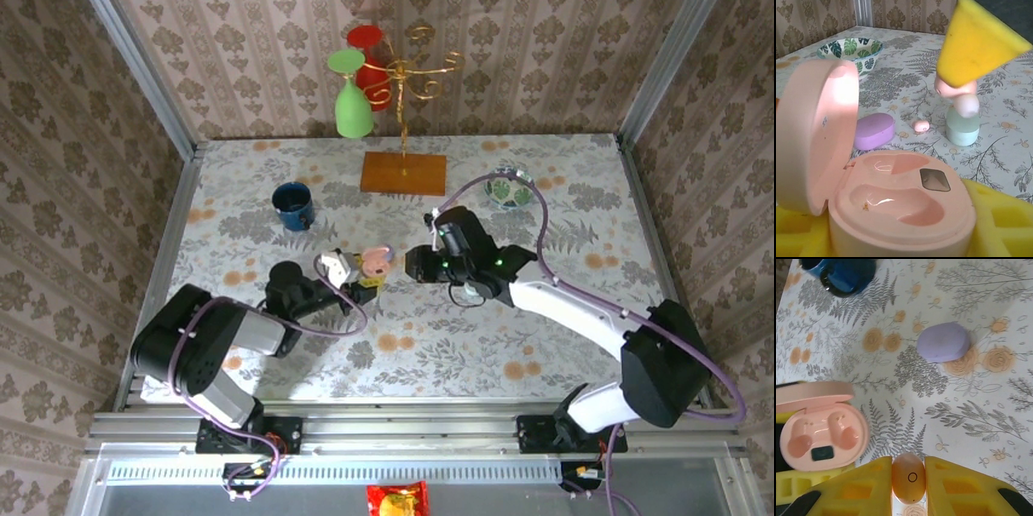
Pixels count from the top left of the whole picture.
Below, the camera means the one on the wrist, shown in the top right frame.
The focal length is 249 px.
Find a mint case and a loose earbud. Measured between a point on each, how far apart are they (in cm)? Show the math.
Mint case: at (962, 129), depth ≈ 29.2 cm
Loose earbud: at (920, 125), depth ≈ 32.3 cm
Offset in the image plane ≈ 4.7 cm
Depth offset = 32.3 − 29.2 = 3.1 cm
Straight-line distance = √(offset in the image plane² + depth offset²) = √(4.7² + 3.1²) = 5.6 cm
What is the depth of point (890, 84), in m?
0.448
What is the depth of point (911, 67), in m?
0.509
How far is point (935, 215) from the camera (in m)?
0.063
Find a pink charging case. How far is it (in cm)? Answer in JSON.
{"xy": [902, 206], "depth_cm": 6.7}
